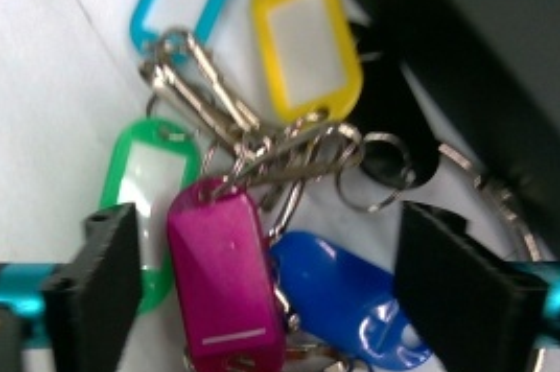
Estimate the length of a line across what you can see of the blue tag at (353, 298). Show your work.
True size ≈ 2.1 cm
Endpoints: (330, 344), (371, 264)
Apparent size = √((371 − 330)² + (344 − 264)²) = 90 px
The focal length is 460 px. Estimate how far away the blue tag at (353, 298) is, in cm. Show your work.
Depth = focal length × true size / apparent size = 460 × 2.1 / 90 = 10.7 cm
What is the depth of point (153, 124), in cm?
10.9
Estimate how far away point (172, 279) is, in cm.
11.0
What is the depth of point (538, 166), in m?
0.10
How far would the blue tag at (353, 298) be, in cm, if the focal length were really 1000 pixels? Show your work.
Depth = focal length × true size / apparent size = 1000 × 2.1 / 90 = 23.3 cm
